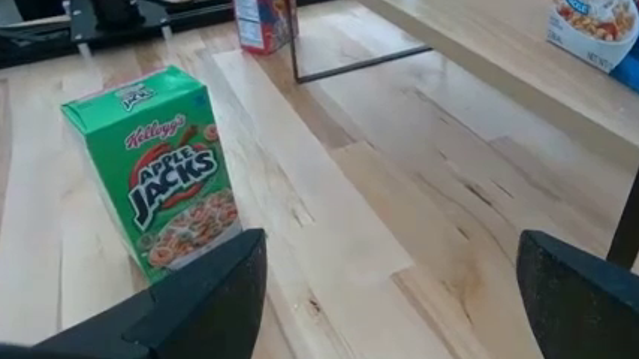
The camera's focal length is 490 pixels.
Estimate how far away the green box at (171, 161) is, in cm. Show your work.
True size ≈ 7.1 cm
Edges: (108, 193), (218, 139)
Apparent size = √((218 − 108)² + (193 − 139)²) = 123 px
Distance = focal length × true size ÷ apparent size = 490 × 7.1 ÷ 123 = 28.3 cm
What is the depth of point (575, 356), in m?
0.083
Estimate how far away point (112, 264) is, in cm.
33.8
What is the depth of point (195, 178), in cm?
30.5
